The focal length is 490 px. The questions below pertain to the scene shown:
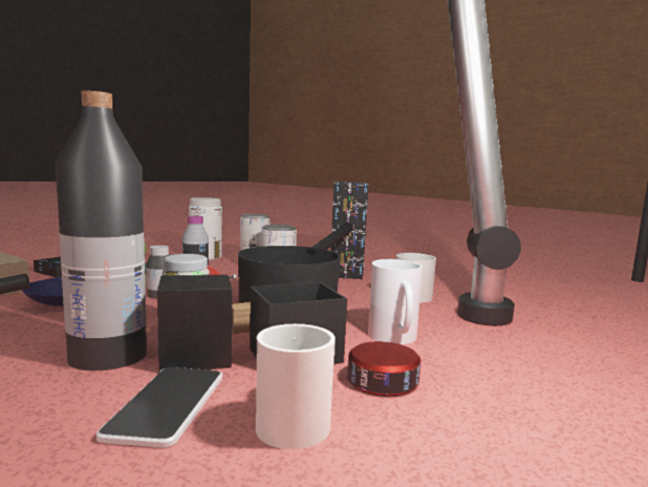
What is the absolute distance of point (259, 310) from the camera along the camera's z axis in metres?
0.60

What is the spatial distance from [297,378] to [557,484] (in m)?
0.23

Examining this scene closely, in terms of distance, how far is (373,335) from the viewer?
2.290ft

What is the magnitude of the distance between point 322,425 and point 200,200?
824 millimetres

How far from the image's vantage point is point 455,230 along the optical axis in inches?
78.74

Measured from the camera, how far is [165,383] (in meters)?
0.53

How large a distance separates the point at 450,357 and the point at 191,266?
373 mm

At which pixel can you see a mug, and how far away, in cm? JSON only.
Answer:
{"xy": [294, 385], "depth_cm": 41.4}

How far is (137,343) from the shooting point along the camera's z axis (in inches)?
23.40

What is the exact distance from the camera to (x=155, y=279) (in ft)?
2.81

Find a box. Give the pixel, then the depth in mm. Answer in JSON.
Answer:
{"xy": [194, 321], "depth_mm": 567}

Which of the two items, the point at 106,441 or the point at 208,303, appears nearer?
the point at 106,441

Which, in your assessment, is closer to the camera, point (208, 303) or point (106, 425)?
point (106, 425)

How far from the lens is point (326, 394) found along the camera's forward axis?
43.3cm

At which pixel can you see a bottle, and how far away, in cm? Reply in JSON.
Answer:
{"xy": [101, 241], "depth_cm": 54.7}

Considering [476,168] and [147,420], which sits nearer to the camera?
[147,420]

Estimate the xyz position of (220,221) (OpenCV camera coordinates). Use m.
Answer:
(-0.249, -0.052, 1.197)

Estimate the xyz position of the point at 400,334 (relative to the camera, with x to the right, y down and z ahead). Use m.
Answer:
(0.108, 0.129, 0.681)

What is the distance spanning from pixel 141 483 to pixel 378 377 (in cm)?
24.9

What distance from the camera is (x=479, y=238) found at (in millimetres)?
763
